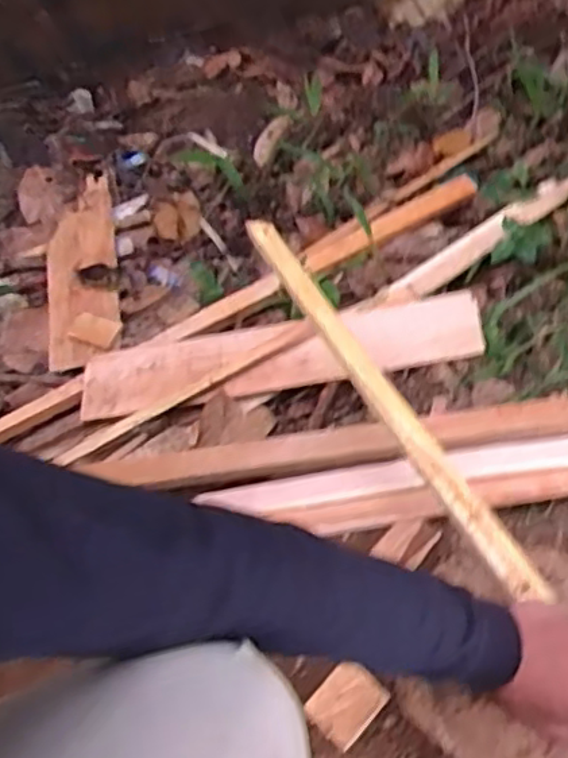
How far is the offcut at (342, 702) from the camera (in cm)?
72.5
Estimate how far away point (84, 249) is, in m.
1.188
